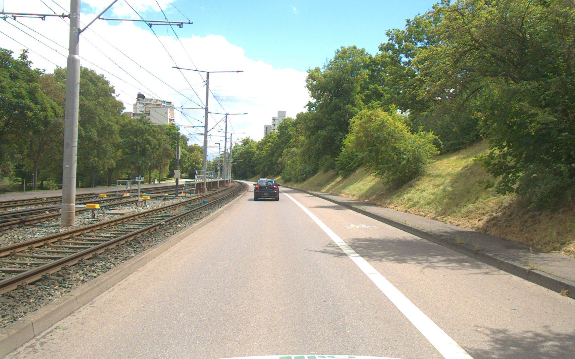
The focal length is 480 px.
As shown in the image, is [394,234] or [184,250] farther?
[394,234]

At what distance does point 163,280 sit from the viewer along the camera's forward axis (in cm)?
722

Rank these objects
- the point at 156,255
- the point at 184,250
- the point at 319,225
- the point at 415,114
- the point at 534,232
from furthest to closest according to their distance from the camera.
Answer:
the point at 415,114 > the point at 319,225 > the point at 534,232 > the point at 184,250 > the point at 156,255

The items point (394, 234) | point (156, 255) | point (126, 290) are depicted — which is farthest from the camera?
point (394, 234)

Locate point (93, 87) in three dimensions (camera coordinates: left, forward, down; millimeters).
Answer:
(18244, 44353, -7778)

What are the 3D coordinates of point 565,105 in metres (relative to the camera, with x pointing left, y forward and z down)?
(-6.71, 11.88, -1.67)

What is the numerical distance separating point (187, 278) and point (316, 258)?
2.96 m

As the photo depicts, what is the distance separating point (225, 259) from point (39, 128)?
25.3 metres

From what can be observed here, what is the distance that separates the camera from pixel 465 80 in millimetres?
13048

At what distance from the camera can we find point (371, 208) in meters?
23.0

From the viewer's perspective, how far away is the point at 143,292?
644 cm

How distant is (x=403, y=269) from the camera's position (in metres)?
8.42

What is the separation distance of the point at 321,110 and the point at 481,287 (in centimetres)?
5311

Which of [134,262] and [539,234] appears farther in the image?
[539,234]

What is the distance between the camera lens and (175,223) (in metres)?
16.0

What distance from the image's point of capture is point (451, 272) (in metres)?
8.10

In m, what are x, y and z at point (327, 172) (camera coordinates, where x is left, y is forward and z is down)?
(-5.02, 68.83, -0.53)

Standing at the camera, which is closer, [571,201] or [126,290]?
[126,290]

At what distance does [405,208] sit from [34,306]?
706 inches

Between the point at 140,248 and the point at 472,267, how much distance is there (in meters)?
6.41

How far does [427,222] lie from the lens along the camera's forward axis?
15855 millimetres

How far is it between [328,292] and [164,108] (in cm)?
4066

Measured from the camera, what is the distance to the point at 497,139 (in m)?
12.5
